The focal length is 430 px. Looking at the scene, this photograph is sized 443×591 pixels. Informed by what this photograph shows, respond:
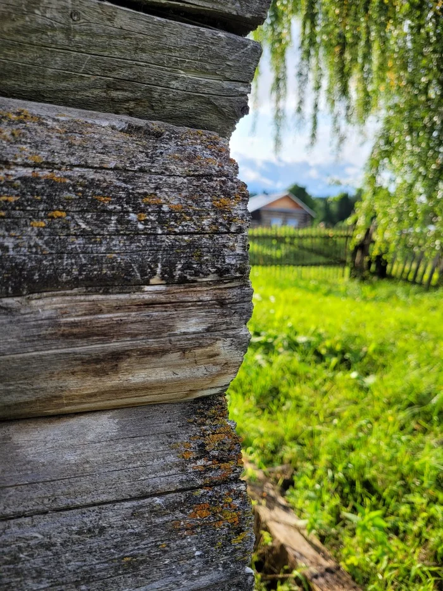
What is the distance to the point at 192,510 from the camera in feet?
3.53

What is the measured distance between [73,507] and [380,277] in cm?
1041

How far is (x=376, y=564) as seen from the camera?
86.5 inches

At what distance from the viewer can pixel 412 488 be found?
8.83 ft

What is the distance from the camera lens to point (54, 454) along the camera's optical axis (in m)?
1.01

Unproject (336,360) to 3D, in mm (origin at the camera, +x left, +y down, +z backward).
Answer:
(-1154, 655, -4348)

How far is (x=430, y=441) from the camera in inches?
122

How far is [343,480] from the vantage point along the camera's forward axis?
275 cm

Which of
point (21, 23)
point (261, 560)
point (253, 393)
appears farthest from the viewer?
point (253, 393)

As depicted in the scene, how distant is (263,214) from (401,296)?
38156 millimetres

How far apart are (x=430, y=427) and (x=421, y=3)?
9.24 ft

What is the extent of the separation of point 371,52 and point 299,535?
2.77 meters

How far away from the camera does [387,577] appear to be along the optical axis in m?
2.12

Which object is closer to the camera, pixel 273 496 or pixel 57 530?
pixel 57 530

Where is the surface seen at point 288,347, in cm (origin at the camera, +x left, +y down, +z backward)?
(-73, 57, -472)

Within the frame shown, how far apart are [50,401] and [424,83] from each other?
119 inches

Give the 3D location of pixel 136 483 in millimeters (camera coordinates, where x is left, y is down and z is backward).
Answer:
(207, 456, -1051)

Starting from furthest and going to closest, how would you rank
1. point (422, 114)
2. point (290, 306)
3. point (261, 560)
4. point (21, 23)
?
point (290, 306)
point (422, 114)
point (261, 560)
point (21, 23)

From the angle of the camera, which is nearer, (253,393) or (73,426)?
(73,426)

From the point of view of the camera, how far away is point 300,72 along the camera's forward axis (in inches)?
100

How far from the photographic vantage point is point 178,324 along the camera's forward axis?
1.04 meters

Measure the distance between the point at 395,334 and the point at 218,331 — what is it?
4.58 metres

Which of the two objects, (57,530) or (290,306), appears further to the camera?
(290,306)
